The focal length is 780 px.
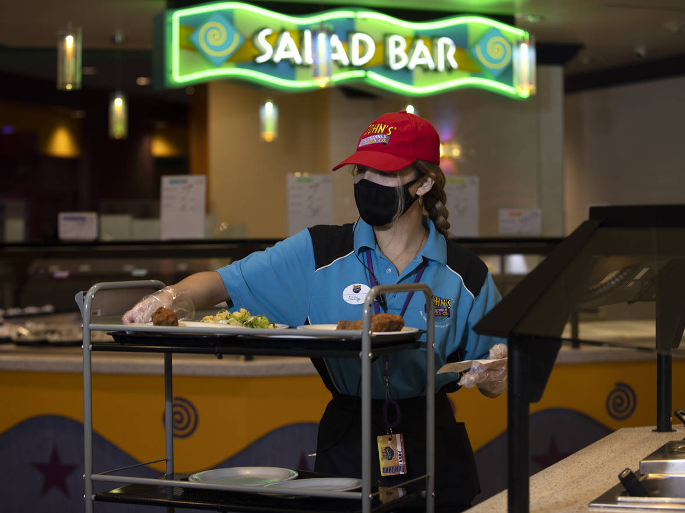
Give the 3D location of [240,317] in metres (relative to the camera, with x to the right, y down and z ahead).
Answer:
(-0.19, 0.11, 1.42)

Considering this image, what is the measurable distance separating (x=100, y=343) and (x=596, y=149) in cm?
805

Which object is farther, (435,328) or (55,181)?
(55,181)

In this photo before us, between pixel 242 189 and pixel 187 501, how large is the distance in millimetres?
5675

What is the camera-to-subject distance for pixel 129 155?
335 inches

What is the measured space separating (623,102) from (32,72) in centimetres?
600

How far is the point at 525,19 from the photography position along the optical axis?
6080 mm

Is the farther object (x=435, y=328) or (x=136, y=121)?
(x=136, y=121)

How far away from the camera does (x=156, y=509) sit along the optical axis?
3.40 meters

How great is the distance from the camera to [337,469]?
5.75 feet

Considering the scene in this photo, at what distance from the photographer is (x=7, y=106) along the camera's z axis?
302 inches

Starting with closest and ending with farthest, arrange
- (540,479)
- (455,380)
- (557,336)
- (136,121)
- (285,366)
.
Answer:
(557,336) < (540,479) < (455,380) < (285,366) < (136,121)

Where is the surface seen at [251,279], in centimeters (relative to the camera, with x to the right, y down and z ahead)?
(-21, 5, 182)

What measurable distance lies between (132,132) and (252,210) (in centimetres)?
245

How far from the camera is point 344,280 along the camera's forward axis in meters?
1.77

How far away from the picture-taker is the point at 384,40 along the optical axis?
17.3 ft

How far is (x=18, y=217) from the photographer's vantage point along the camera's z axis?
7.89 metres

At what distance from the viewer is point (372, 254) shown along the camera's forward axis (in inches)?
70.7

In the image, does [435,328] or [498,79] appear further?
[498,79]

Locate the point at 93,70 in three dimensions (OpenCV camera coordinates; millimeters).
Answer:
(-2330, -1739, 7311)

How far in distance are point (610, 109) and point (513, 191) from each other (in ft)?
8.67

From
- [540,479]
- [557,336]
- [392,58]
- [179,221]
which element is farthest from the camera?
[392,58]

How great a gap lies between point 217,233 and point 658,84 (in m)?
4.84
